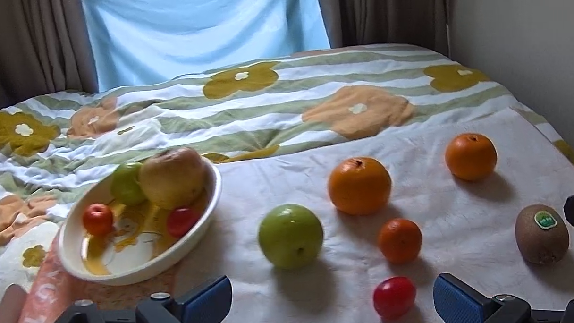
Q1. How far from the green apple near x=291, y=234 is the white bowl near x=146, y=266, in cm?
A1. 12.6

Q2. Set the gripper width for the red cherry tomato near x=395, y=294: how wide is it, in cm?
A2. 3.3

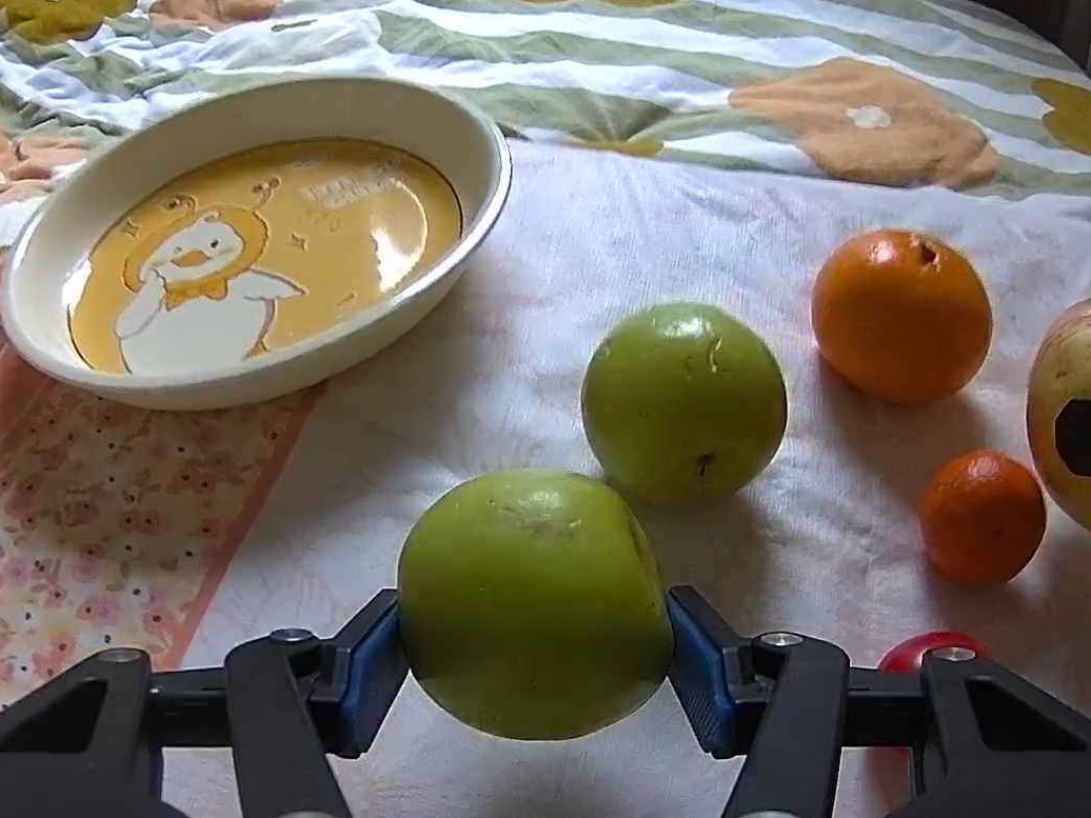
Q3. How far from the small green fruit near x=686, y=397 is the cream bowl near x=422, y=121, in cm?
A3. 19.4

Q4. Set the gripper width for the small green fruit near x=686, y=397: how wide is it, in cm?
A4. 5.2

